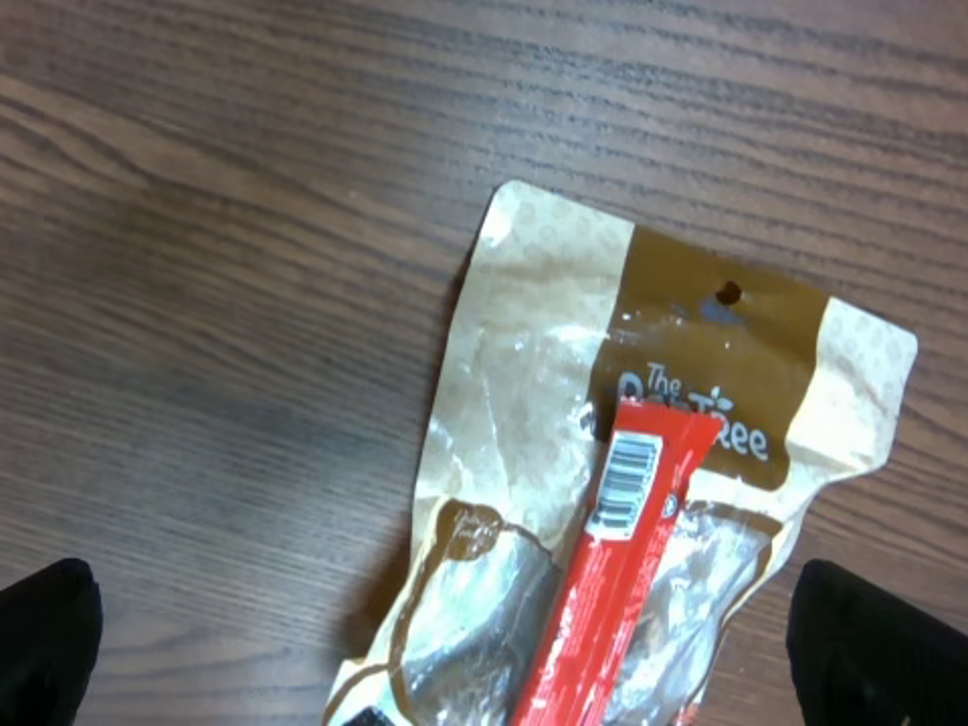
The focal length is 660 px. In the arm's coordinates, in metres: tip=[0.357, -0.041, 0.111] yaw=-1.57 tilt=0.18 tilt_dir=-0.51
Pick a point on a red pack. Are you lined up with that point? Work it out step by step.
Red pack: pixel (663, 439)
Spot straight below the gripper: (399, 358)
Error right in the picture ≈ 0.073 m
Error up in the picture ≈ -0.014 m
Picture right, in the arm's axes = (cos(yaw), sin(yaw)) = (cos(-1.57), sin(-1.57)) = (0.001, -1.000)
Picture up, in the arm's axes = (-sin(yaw), cos(yaw)) = (1.000, 0.001)
Move = error right × picture right + error up × picture up = 0.073 × (0.001, -1.000) + (-0.014) × (1.000, 0.001) = (-0.014, -0.073) m
New position = tip + move = (0.357, -0.041) + (-0.014, -0.073) = (0.343, -0.114) m
Length of the move = √((-0.014)² + (-0.073)²) = 0.074 m
Lined up (within 0.02 m)? 0.074 ≥ 0.02, so no
